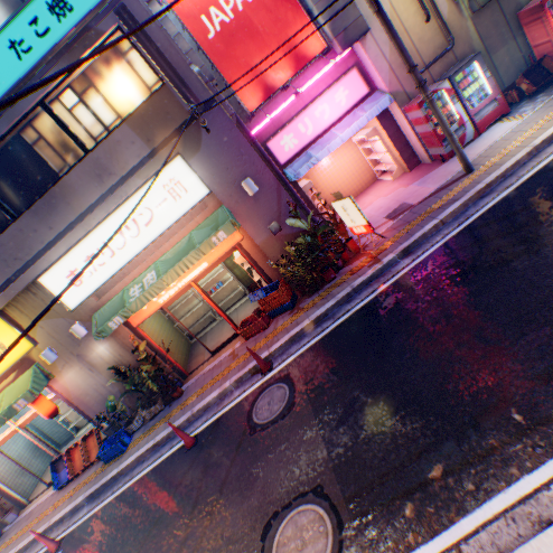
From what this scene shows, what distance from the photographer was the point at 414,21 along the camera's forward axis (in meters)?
11.0

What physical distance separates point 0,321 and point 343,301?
987cm

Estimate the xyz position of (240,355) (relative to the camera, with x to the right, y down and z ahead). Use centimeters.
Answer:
(-109, 232, 1056)

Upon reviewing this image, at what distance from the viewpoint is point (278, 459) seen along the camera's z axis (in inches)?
262

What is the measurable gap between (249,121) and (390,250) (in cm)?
625

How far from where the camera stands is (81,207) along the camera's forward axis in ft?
31.4

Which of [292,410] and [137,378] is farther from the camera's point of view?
[137,378]

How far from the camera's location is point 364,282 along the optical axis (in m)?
9.27

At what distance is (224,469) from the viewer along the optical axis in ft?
24.3

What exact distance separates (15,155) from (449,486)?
12070 mm

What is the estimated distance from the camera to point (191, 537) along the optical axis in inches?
258

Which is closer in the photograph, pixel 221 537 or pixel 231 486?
pixel 221 537

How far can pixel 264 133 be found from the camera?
11.9 m

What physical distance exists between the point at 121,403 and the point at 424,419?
8.79 m

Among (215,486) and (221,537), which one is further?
(215,486)

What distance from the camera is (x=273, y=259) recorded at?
35.2 feet

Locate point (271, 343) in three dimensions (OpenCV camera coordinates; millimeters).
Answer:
(-155, 1828, 9871)

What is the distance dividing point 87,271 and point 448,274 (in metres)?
9.41

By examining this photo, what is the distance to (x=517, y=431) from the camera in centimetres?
442

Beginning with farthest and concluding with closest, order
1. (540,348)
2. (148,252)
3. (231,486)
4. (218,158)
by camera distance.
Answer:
(148,252) → (218,158) → (231,486) → (540,348)

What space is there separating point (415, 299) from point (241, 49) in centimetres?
856

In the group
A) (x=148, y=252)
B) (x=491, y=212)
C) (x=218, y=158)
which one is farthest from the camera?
(x=148, y=252)

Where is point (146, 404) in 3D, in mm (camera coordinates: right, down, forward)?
(-4388, 4288, 11929)
